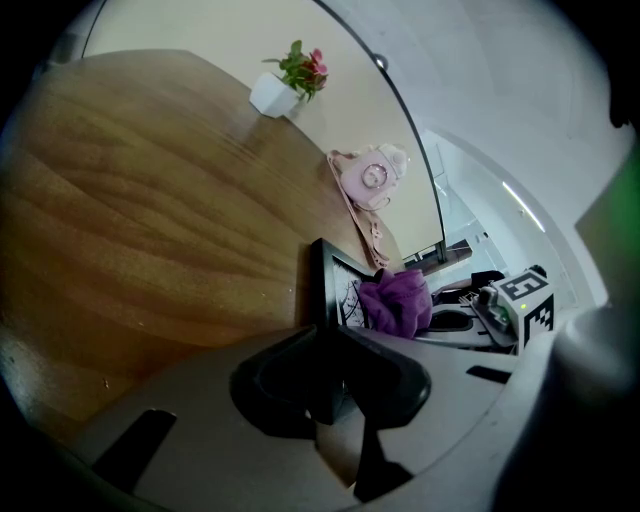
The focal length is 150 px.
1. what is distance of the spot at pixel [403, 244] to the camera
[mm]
804 mm
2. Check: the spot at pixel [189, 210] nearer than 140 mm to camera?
yes
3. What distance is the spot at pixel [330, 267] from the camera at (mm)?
144 mm
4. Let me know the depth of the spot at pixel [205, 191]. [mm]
88 mm
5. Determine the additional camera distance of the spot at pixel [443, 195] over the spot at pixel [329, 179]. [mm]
2948 mm
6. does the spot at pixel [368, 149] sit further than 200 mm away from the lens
yes
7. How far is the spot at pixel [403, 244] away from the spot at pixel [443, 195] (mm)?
3991 mm
